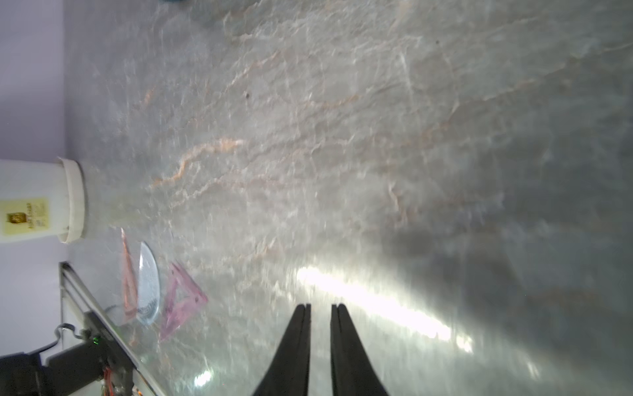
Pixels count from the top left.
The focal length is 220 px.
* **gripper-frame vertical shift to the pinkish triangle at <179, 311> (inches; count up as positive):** -5.6
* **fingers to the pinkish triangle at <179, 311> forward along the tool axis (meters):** 0.110
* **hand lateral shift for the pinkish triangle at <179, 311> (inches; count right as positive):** -6.4
